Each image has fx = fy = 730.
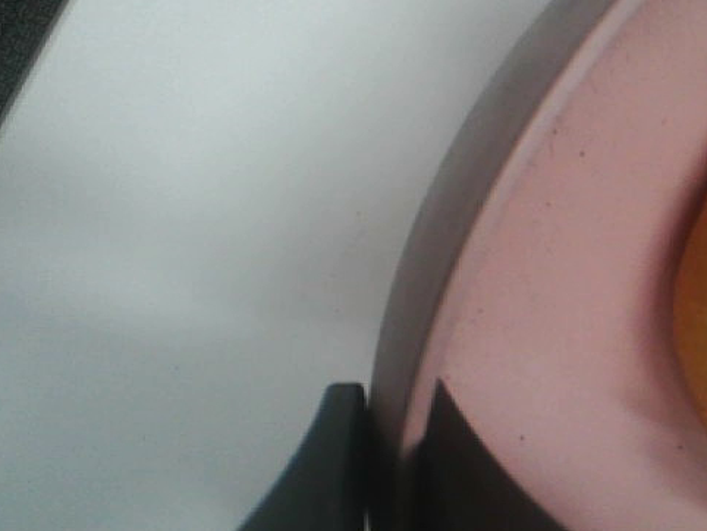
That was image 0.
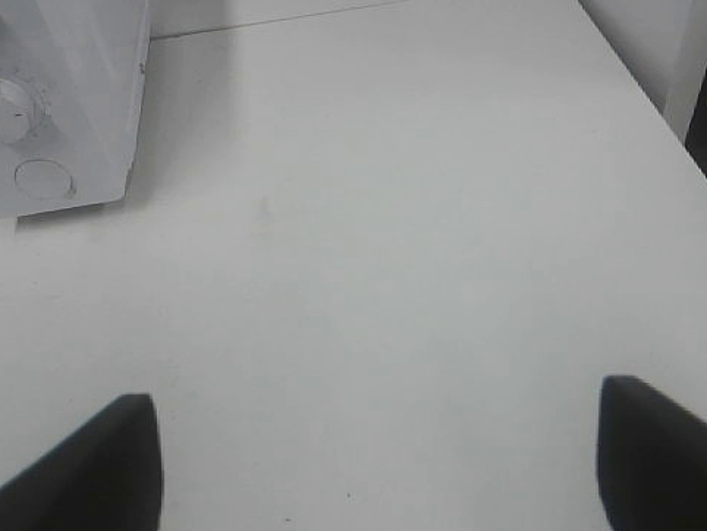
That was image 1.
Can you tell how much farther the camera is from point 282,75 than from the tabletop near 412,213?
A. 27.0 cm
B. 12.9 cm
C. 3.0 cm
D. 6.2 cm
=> B
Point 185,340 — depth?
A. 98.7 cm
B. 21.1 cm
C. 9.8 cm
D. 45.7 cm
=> D
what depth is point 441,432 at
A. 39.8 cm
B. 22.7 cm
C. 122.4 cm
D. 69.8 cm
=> A
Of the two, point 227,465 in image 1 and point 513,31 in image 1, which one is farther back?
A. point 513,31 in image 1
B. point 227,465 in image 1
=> A
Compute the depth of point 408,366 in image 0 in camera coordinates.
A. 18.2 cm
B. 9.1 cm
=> B
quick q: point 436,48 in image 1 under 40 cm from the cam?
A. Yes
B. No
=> B
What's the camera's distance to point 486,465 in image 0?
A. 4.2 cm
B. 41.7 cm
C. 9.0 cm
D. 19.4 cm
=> C
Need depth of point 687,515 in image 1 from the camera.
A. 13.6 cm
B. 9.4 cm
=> B
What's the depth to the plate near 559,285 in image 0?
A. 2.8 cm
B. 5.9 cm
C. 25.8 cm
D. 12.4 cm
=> D
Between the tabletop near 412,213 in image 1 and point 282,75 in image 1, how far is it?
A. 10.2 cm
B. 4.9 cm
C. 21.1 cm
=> C
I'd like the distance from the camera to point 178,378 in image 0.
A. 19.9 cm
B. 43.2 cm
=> A
